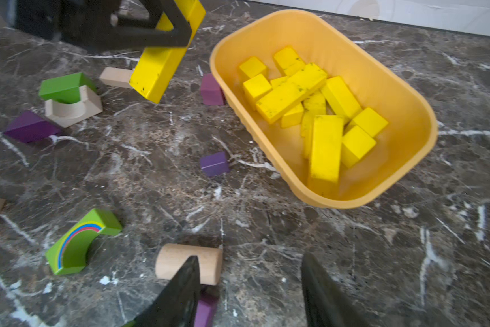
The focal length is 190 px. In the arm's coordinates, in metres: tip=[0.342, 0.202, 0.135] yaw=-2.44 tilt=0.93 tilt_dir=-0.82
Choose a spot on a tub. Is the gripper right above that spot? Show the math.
Tub: at (414, 163)
Spot straight below the gripper: (258, 261)
Gap right in the image ≈ 0.141 m
Gap up in the image ≈ 0.074 m
Image right, in the arm's axes = (cos(yaw), sin(yaw)) = (cos(-2.44), sin(-2.44)) = (-0.764, -0.645)
Image up, in the arm's axes = (-sin(yaw), cos(yaw)) = (0.645, -0.764)
Move = gap right × image right + gap up × image up = 0.141 × (-0.764, -0.645) + 0.074 × (0.645, -0.764) = (-0.060, -0.147) m
Target = tip + move = (0.342, 0.202) + (-0.060, -0.147) = (0.282, 0.055) m
Distance to move = √((-0.060)² + (-0.147)²) = 0.159 m
Lined up (within 0.02 m)? 0.159 ≥ 0.02, so no
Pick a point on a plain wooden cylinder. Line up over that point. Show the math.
Plain wooden cylinder: at (173, 261)
Spot straight below the gripper: (258, 261)
Gap right in the image ≈ -0.081 m
Gap up in the image ≈ 0.000 m
Image right, in the arm's axes = (cos(yaw), sin(yaw)) = (cos(-2.44), sin(-2.44)) = (-0.764, -0.645)
Image up, in the arm's axes = (-sin(yaw), cos(yaw)) = (0.645, -0.764)
Move = gap right × image right + gap up × image up = -0.081 × (-0.764, -0.645) + 0.000 × (0.645, -0.764) = (0.062, 0.052) m
Target = tip + move = (0.342, 0.202) + (0.062, 0.052) = (0.404, 0.254) m
Distance to move = √(0.062² + 0.052²) = 0.081 m
Lined up before moving (within 0.02 m)? 0.081 ≥ 0.02, so no
